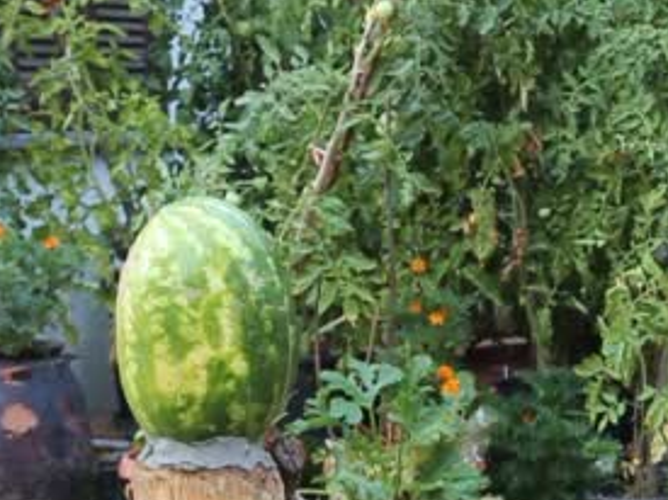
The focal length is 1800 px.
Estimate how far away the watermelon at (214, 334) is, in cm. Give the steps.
Endpoints: (197, 196), (197, 442)
Real size ≈ 32.9 cm
Apparent size = 442 - 196 = 246 px
Distance = focal length × real size / apparent size = 1800 × 32.9 / 246 = 240.7 cm
